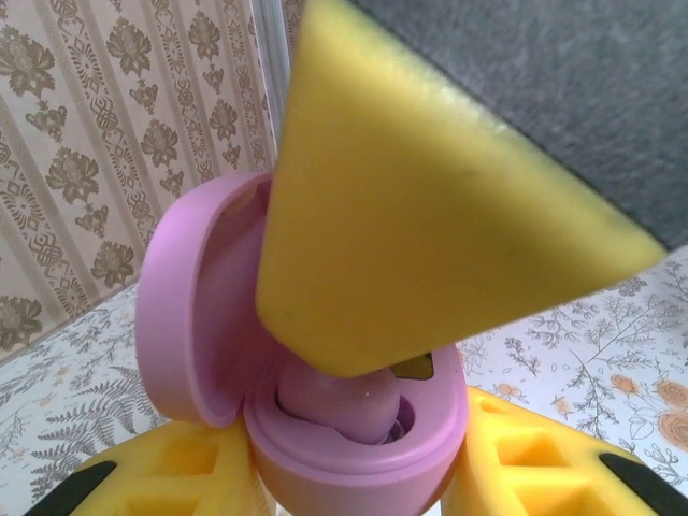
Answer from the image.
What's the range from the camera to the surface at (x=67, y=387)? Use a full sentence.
The estimated depth of the surface at (x=67, y=387) from the camera is 43.6 cm.

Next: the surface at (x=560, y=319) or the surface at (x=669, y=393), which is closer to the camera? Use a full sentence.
Between the surface at (x=560, y=319) and the surface at (x=669, y=393), the one more in the foreground is the surface at (x=669, y=393).

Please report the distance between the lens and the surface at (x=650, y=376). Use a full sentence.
The distance from the camera to the surface at (x=650, y=376) is 38.3 cm.

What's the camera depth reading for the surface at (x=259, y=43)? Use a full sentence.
From the look of it, the surface at (x=259, y=43) is 78.0 cm from the camera.

